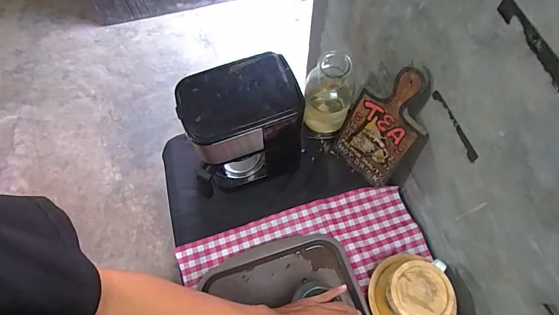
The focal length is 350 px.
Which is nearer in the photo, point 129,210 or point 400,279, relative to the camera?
point 400,279

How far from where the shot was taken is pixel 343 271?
0.697 metres

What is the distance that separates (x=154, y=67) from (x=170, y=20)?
1.024ft

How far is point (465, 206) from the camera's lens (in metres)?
0.572

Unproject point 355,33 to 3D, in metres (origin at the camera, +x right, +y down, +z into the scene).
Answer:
(0.173, -0.285, 0.800)

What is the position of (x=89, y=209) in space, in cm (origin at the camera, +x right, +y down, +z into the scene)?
(-81.2, 22.4, 149.0)

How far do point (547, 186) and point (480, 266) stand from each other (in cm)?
23.7

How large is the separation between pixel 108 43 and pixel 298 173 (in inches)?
61.64

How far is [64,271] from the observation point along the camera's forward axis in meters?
0.321

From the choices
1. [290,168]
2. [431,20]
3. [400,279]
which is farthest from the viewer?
[290,168]

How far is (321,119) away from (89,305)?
23.38 inches

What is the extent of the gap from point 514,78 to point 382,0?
1.070 ft

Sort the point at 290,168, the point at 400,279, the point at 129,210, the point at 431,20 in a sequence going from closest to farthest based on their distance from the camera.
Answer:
the point at 431,20 → the point at 400,279 → the point at 290,168 → the point at 129,210

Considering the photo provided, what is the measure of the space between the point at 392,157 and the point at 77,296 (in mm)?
566

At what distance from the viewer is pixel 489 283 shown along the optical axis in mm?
565

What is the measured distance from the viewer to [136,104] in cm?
173.7

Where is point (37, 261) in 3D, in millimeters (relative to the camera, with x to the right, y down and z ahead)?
(-205, 88, 295)

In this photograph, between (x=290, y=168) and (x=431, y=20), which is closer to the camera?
(x=431, y=20)

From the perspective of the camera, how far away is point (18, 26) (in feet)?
5.973

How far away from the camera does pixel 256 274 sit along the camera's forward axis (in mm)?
700

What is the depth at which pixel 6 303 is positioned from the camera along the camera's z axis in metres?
0.245

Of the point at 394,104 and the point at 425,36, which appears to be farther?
the point at 394,104

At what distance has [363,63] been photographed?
77.8 centimetres
